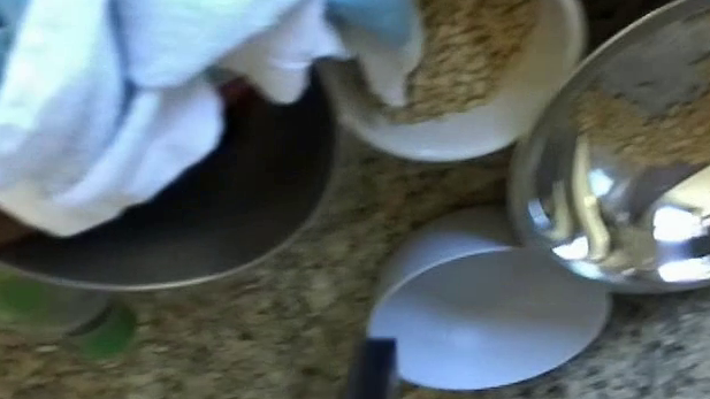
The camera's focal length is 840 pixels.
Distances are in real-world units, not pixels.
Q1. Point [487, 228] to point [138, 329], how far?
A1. approx. 286 mm

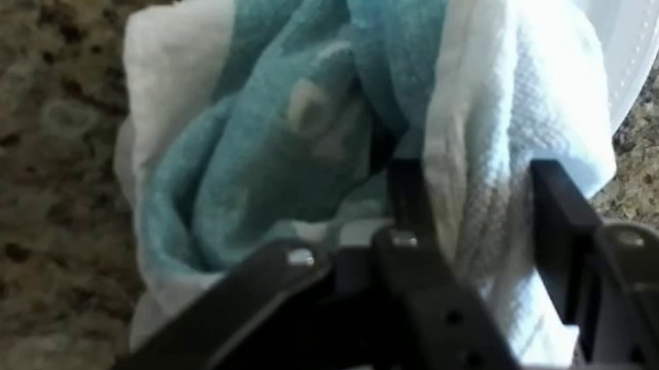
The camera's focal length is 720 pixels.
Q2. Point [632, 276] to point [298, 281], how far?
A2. approx. 53 mm

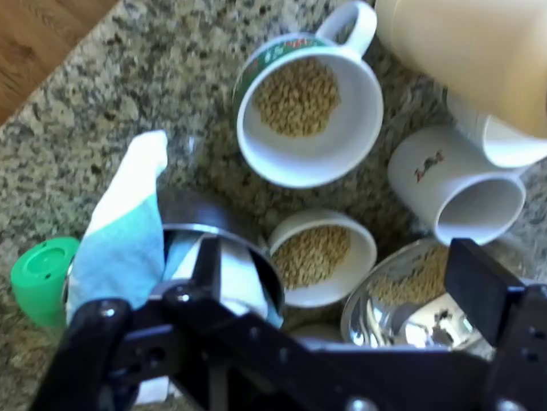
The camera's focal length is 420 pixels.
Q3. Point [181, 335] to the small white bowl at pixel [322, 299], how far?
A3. approx. 418 mm

